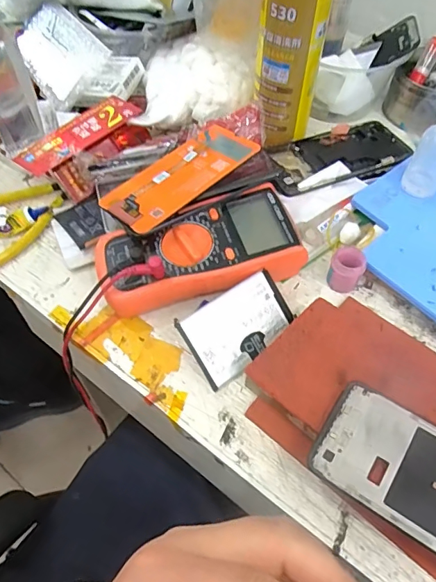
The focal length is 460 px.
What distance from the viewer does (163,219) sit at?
413 millimetres

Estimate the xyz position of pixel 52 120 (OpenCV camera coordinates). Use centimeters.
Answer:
(-18.4, -18.9, 51.4)

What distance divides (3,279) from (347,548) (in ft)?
1.22

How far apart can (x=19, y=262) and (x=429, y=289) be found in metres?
0.39

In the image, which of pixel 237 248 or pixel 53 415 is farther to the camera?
pixel 53 415

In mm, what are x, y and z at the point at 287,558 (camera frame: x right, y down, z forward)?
(28, 110, 191)

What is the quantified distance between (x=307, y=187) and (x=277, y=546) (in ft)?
1.18

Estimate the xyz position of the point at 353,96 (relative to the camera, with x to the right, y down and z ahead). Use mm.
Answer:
(162, -232, 554)

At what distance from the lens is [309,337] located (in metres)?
0.37

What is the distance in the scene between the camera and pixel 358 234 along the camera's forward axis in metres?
0.46

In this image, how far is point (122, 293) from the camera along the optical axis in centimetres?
39.8

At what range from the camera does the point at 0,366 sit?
100.8 centimetres

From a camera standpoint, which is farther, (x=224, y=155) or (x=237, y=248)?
(x=224, y=155)

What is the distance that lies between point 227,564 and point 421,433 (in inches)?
7.38

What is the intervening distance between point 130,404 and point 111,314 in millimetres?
212

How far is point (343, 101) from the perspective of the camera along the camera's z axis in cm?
55.5

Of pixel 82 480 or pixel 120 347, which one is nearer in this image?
pixel 120 347

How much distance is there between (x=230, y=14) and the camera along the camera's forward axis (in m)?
0.56

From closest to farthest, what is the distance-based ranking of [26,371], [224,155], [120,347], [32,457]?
[120,347] < [224,155] < [26,371] < [32,457]

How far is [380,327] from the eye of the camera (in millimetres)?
396

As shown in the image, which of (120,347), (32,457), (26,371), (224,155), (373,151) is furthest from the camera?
(32,457)

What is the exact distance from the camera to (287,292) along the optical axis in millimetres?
431

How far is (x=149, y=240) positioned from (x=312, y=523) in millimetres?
259
